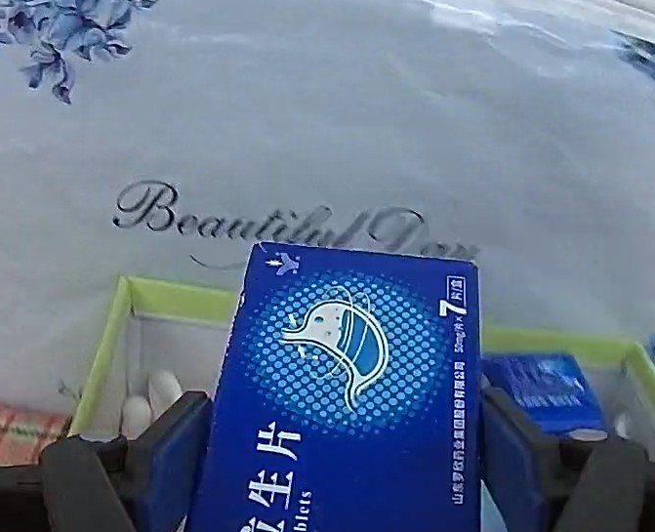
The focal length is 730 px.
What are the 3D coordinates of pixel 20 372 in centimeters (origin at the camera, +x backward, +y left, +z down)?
(-37.7, 17.1, 6.1)

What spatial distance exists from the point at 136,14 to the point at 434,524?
245mm

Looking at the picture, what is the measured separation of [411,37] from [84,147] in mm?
153

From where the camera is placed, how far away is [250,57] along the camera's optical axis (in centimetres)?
29.8

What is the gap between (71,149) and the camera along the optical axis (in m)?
0.312

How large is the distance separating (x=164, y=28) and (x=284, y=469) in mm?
221

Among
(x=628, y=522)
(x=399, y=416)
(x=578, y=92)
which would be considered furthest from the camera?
(x=578, y=92)

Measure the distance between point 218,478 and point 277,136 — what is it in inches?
8.41

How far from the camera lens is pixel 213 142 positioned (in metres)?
0.316

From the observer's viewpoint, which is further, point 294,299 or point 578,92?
point 578,92

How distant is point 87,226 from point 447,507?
25.7cm

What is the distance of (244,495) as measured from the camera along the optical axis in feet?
0.404

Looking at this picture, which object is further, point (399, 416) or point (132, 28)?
point (132, 28)

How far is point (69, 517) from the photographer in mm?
79

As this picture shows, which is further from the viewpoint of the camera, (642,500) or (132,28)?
(132,28)

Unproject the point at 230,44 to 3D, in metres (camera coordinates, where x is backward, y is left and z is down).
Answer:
(-0.295, 0.041, -0.093)

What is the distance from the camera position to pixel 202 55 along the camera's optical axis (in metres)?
0.296

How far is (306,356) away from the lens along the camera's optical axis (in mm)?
143

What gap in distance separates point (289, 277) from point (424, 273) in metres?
0.030

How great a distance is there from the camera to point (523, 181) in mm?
333

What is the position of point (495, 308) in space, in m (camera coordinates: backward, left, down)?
(-0.367, -0.086, 0.023)

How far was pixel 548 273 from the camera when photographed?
0.359 metres

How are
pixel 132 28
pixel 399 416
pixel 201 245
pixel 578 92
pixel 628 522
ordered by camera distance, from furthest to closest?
pixel 201 245, pixel 578 92, pixel 132 28, pixel 399 416, pixel 628 522
